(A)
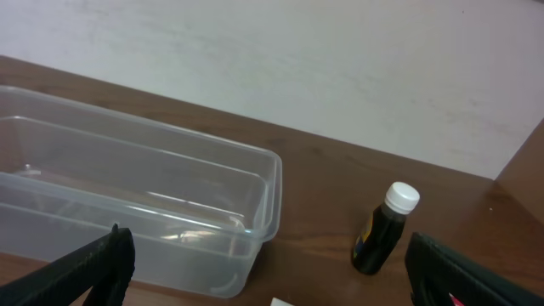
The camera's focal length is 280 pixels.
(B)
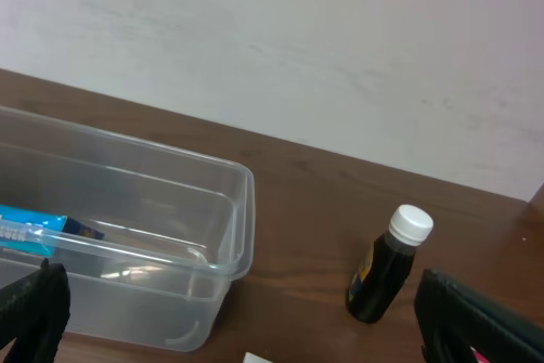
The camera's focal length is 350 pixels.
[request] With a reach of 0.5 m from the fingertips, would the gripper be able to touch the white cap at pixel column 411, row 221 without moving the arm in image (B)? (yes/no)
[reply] yes
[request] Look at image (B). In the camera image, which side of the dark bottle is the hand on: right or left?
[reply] left
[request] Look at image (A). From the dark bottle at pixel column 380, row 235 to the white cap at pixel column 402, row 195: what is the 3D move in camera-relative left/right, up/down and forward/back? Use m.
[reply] right by 0.017, up by 0.046, back by 0.017
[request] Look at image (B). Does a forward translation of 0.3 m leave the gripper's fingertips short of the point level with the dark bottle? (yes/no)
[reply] no
